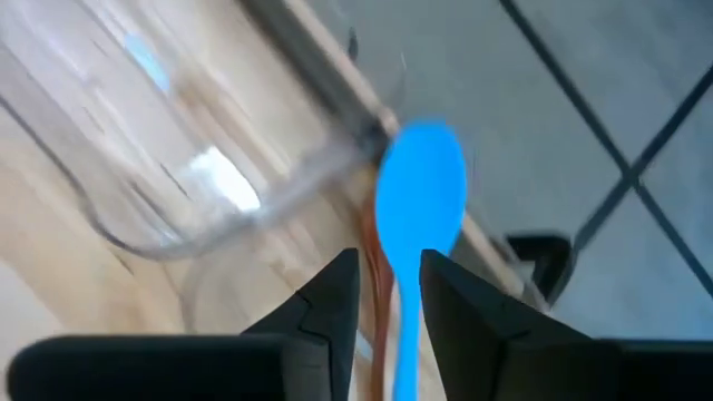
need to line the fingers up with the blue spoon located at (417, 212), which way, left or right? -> right
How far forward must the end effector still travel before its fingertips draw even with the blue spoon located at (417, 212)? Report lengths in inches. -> 3.6in
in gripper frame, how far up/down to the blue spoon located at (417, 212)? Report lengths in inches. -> down by 0.8in
